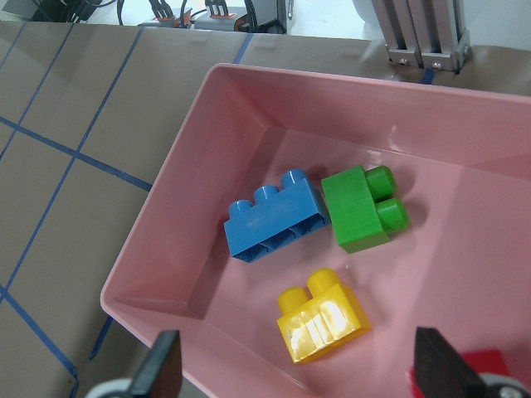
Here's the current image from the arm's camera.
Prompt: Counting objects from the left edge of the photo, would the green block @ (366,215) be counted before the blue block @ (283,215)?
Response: no

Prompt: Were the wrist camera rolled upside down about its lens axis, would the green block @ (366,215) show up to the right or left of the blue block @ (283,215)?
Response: left

